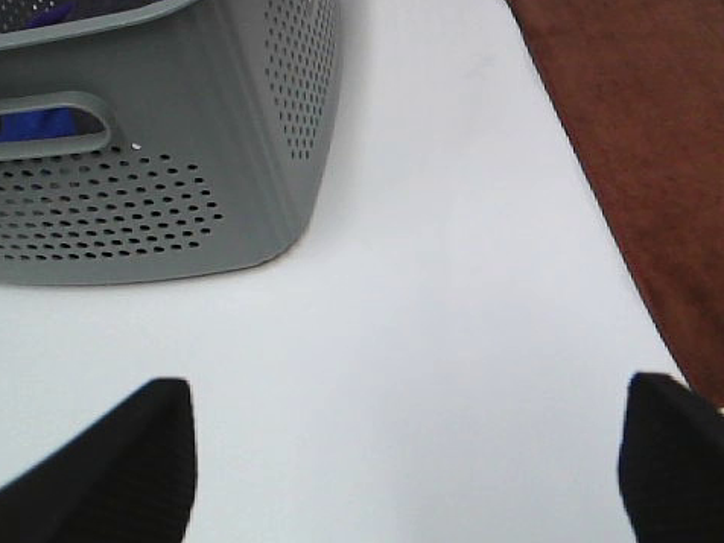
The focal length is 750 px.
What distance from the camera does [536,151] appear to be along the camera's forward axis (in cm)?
40.8

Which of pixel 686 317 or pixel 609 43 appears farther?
pixel 609 43

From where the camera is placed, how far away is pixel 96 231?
371 millimetres

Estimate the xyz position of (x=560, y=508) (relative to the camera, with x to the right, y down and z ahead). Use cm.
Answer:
(7.9, 9.3, 30.0)

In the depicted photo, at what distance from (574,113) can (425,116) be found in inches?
3.39

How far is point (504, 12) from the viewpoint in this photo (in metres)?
0.481

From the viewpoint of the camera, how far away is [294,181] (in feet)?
1.230

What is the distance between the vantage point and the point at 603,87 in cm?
42.0

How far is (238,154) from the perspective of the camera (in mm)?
334

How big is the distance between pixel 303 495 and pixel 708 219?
8.99 inches

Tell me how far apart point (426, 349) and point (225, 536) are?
11.6 cm

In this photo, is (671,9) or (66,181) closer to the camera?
(66,181)

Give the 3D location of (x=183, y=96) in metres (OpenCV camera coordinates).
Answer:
(-0.072, -0.070, 0.304)

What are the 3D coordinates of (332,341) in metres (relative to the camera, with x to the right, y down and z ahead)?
(-0.014, 0.033, 0.364)

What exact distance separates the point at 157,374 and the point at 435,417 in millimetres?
139

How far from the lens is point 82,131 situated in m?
0.332

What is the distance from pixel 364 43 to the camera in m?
0.489

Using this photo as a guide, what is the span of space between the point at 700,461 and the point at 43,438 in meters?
0.338

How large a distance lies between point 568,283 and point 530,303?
0.070ft

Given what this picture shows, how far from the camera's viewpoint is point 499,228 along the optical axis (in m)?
0.382
